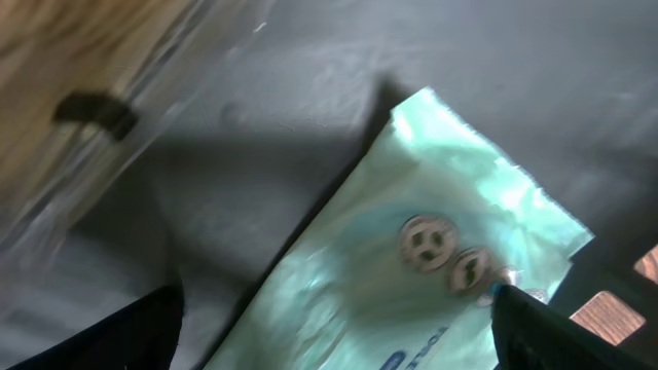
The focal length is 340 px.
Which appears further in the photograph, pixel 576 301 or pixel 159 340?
pixel 576 301

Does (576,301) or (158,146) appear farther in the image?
(576,301)

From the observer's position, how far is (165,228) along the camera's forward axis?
0.087m

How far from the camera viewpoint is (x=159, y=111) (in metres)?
0.076

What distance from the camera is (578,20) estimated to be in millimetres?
85

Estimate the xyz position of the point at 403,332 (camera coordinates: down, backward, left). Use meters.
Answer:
(0.040, -0.091, -0.020)

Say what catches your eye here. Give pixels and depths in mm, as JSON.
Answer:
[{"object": "pale packet", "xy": [411, 267], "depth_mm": 89}]

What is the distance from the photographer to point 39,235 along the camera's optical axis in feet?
0.262

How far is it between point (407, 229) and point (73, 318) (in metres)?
0.095

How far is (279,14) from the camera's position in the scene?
0.240ft

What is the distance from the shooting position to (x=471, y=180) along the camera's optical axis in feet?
0.291

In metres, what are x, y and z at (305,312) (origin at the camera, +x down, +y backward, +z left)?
(0.035, -0.091, 0.007)

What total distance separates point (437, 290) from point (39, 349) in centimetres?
11.3

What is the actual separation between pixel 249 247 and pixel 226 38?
5.3 cm

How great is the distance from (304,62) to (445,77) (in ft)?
0.119

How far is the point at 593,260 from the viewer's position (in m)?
0.105

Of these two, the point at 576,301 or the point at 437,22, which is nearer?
the point at 437,22

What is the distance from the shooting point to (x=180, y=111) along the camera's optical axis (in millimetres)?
77
